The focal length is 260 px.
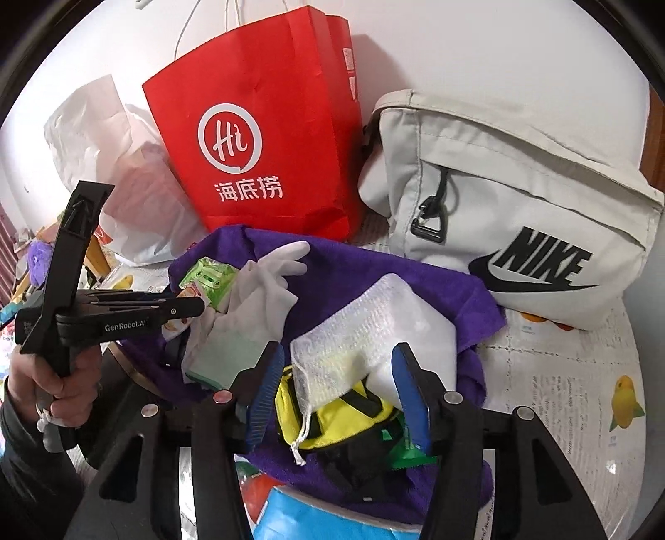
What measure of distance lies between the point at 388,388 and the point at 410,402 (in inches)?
2.28

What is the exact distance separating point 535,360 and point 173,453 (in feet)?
0.894

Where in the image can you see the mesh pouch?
(358, 345)

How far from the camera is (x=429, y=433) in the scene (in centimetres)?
6.5

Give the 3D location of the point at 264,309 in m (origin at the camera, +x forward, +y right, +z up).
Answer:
(0.227, -0.068, -0.025)

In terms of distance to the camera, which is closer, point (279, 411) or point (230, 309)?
point (279, 411)

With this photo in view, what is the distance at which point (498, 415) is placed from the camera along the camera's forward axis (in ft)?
0.223

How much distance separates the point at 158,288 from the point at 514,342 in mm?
458

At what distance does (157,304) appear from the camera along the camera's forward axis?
165mm

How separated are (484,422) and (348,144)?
261 mm

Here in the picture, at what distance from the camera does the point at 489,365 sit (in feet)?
0.622

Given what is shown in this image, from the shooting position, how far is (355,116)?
0.817 feet

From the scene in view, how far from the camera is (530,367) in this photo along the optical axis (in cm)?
17.8

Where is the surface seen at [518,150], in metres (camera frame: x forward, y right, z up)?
(0.141, 0.138, 0.101)

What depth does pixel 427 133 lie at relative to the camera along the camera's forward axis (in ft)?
0.558

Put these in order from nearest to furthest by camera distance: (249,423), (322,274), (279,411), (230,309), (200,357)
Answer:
(249,423)
(279,411)
(200,357)
(230,309)
(322,274)

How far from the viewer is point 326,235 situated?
29.4cm

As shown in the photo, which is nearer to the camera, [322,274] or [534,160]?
[534,160]
